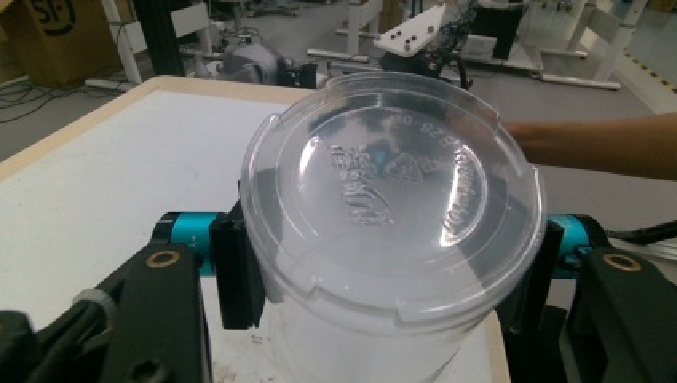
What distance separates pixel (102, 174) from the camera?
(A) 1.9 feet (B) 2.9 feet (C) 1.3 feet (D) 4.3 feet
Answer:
C
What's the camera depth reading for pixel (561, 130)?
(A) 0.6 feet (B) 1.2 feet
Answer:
B
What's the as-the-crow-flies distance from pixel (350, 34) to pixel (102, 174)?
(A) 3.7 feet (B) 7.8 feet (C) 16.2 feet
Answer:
B
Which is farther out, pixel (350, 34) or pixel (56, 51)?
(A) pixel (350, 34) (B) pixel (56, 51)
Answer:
A
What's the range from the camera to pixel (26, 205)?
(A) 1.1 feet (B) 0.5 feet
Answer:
A
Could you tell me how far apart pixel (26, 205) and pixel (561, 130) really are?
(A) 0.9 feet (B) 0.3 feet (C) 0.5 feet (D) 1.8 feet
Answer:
D
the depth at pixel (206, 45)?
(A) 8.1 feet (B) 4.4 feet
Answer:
A
